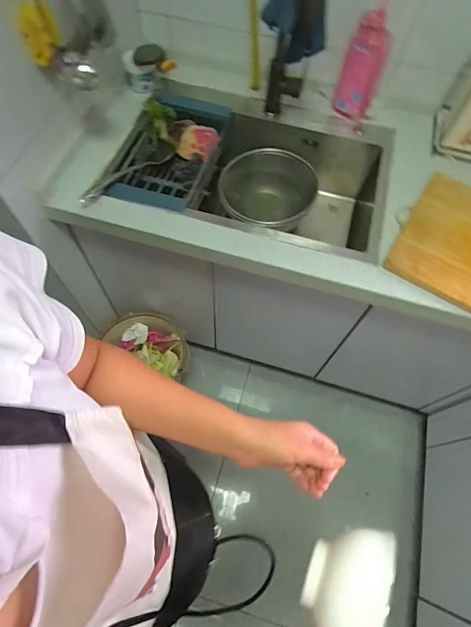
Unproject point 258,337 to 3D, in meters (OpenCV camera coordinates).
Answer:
(0.077, 0.079, 1.222)

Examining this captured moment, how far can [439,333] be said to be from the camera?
2.879 ft

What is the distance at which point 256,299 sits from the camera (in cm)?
95.8

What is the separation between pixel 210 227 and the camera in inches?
30.73

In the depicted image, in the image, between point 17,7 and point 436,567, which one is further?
point 436,567

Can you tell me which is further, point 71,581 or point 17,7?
point 17,7

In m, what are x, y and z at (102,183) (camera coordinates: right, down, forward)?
(-0.291, -0.284, 0.800)

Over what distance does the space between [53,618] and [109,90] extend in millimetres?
992

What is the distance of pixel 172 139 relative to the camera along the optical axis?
3.205 ft

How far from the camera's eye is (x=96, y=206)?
78.4 centimetres

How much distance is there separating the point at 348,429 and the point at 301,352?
374 mm

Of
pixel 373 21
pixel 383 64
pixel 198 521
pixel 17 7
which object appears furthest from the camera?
pixel 383 64

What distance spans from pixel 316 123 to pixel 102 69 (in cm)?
54.4

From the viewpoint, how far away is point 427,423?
1.296 meters

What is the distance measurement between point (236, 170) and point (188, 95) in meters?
0.231

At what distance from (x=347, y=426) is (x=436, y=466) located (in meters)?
0.304

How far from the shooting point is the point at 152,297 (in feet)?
4.126

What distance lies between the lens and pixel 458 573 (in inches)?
39.72

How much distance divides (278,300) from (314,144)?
44.6 centimetres

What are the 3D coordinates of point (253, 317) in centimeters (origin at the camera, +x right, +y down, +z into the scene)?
(5.5, 1.3, 108.7)

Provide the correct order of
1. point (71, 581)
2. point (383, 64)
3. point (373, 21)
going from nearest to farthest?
point (71, 581) → point (373, 21) → point (383, 64)

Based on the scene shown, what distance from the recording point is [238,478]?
1.375 meters

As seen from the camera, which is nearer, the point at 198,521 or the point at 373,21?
the point at 198,521
